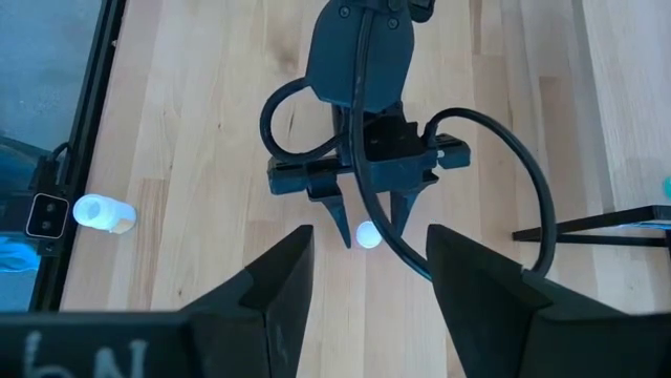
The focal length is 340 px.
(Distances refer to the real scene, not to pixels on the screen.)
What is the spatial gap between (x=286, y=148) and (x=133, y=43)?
24.9 centimetres

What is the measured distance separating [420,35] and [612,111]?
259mm

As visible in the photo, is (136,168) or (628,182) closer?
(628,182)

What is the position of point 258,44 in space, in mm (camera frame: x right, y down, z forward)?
(-103, -188, 450)

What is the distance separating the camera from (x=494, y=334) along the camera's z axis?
0.070 meters

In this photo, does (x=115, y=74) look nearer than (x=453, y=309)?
No

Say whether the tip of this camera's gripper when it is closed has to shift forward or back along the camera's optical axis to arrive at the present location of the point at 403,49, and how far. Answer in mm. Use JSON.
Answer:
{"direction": "forward", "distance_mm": 85}

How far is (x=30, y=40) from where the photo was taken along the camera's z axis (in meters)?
1.229

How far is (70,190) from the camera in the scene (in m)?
0.385

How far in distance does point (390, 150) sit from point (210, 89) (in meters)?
0.293

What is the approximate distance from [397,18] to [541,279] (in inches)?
6.49

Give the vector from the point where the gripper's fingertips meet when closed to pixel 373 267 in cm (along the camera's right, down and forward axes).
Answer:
(3.4, 7.7, 28.6)

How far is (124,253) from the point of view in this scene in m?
0.381

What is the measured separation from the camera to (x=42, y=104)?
3.862 ft

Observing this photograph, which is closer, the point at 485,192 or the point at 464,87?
the point at 485,192

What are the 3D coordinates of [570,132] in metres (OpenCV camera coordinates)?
(0.316, -0.071, 0.451)

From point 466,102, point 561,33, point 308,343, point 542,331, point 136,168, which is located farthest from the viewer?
point 561,33

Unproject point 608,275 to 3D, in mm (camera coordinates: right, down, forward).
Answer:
(336, 111, 411)

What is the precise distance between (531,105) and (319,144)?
0.962 ft

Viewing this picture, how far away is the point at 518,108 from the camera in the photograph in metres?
0.454

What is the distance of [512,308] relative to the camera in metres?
0.064

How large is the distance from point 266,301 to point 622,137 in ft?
1.160

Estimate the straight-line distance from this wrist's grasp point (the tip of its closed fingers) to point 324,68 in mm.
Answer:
125

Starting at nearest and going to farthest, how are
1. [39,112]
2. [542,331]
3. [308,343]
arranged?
[542,331] < [308,343] < [39,112]

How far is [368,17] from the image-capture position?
188mm

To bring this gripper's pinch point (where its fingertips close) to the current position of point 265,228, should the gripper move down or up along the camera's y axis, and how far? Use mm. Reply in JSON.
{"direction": "down", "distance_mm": 31}

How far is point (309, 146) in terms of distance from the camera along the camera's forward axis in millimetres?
422
